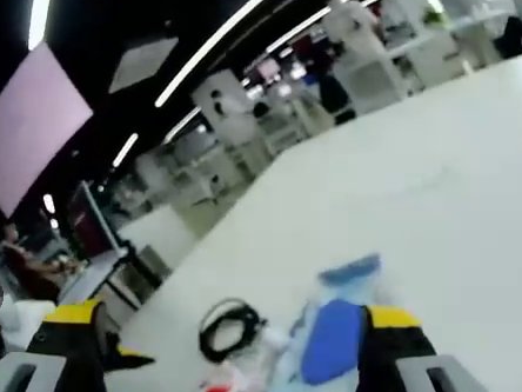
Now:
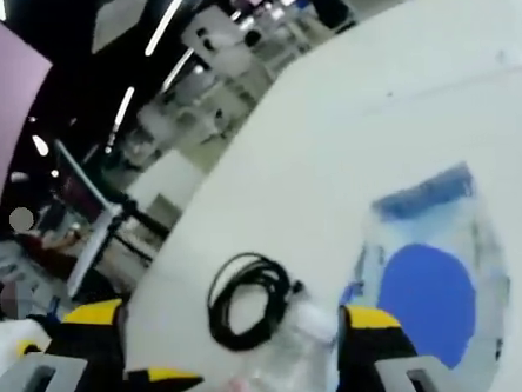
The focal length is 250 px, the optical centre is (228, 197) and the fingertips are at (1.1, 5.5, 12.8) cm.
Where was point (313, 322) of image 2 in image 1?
[272, 339]
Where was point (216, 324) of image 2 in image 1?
[205, 344]
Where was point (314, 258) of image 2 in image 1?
[277, 305]
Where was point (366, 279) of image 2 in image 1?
[307, 318]
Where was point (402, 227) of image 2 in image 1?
[333, 290]
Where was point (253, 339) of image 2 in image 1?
[230, 352]
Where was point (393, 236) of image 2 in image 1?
[327, 294]
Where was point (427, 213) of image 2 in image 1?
[349, 282]
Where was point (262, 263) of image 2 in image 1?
[243, 307]
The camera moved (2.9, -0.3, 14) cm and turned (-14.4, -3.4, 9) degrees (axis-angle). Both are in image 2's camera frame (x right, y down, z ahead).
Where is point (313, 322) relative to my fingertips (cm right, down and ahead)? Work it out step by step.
Match in image 1: (272, 339)
Lens distortion: too large to triangulate
Depth by eye ~ 16.5 cm
Right of the camera ~ 6.4 cm
Down from the camera ~ 9.5 cm
Offset = (right, down, depth) - fingertips = (6.4, 9.5, 16.5) - (1.1, 5.5, 12.8) = (5.3, 4.0, 3.7) cm
Between the fingers? no
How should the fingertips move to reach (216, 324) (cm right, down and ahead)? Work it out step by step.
Match in image 1: (205, 344)
Lens distortion: too large to triangulate
Depth by eye ~ 25.5 cm
Right of the camera ~ -1.3 cm
Down from the camera ~ 14.3 cm
Offset = (right, down, depth) - fingertips = (-1.3, 14.3, 25.5) - (1.1, 5.5, 12.8) = (-2.4, 8.8, 12.7) cm
Between the fingers? no
